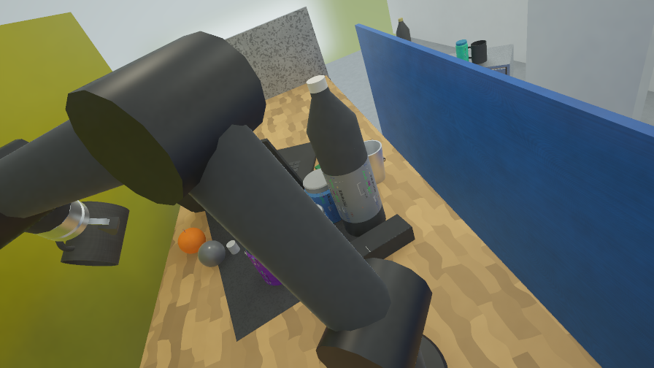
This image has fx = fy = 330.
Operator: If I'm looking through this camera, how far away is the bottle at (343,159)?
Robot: 54.1 centimeters
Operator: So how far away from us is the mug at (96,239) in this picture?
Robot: 58.9 centimeters
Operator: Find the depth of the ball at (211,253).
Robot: 68.5 centimeters
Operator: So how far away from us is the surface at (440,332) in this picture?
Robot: 45.9 centimeters
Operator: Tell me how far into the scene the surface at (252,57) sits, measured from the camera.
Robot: 141.5 centimeters
